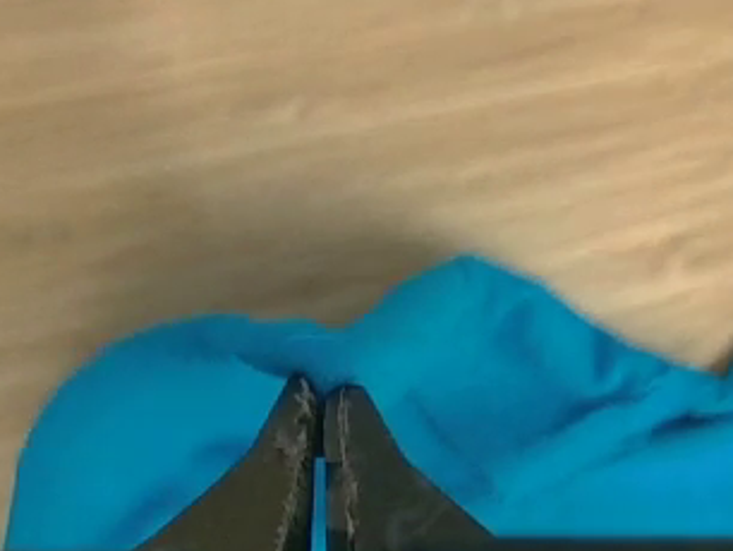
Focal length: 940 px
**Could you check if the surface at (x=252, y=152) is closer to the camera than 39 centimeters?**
Yep

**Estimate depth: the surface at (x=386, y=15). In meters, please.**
0.249 meters

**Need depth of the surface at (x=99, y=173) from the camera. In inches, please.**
9.2 inches

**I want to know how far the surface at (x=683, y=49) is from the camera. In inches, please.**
10.6 inches

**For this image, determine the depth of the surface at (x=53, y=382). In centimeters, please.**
23.4 centimeters

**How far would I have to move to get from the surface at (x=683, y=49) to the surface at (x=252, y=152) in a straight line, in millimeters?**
127 millimeters

